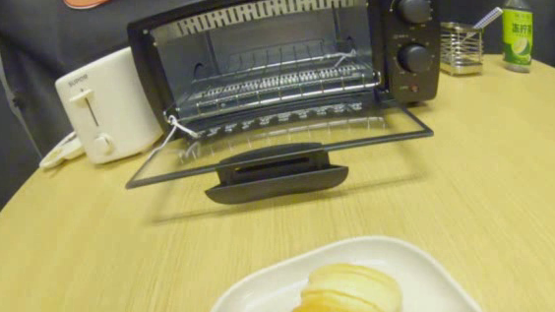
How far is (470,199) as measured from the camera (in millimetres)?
196

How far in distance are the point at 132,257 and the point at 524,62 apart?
649 mm

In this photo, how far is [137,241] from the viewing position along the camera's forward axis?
0.831 ft

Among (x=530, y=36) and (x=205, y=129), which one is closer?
(x=205, y=129)

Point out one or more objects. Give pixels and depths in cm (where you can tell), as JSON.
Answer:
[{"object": "wire rack", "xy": [276, 87]}, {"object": "dark handle", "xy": [276, 175], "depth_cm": 24.4}, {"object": "small wire holder", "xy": [461, 49]}, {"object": "green bottle", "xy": [518, 30], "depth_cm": 40.3}, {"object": "white pop-up toaster", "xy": [108, 106], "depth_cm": 36.4}, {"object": "white plate", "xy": [453, 298], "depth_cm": 13.2}]

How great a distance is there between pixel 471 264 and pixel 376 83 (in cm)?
24.5

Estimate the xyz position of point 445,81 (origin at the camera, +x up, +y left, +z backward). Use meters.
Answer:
(0.145, -0.252, -0.445)

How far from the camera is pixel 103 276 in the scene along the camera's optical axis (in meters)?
0.223

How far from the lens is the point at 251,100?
0.356 meters

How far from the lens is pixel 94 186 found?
14.83 inches

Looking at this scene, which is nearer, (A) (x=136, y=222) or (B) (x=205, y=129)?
(A) (x=136, y=222)

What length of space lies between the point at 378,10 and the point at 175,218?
0.975 ft

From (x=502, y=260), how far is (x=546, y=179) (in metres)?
0.109

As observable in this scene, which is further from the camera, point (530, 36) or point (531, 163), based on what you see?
point (530, 36)

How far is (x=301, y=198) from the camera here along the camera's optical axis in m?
0.251

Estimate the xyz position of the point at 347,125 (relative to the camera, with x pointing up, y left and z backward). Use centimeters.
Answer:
(3.8, -7.3, -33.3)

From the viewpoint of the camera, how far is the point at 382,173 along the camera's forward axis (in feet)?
0.835

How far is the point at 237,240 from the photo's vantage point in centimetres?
22.3
